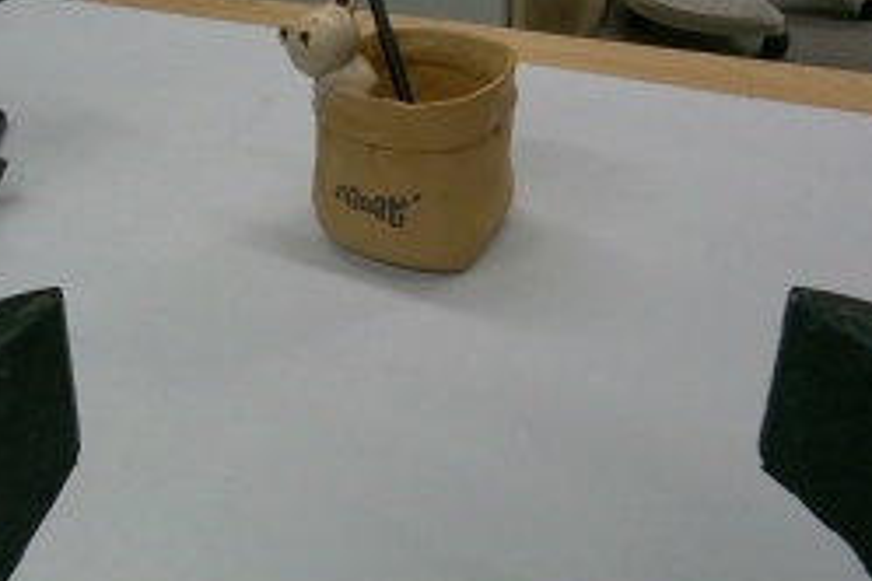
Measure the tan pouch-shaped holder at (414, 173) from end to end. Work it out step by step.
True span ≈ 10.0 cm
Edge pixels: (409, 262), (420, 28)
Span in pixels = √((420 − 409)² + (262 − 28)²) = 234 px
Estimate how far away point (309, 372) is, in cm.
27.4
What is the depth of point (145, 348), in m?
0.294
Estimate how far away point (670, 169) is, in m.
0.352
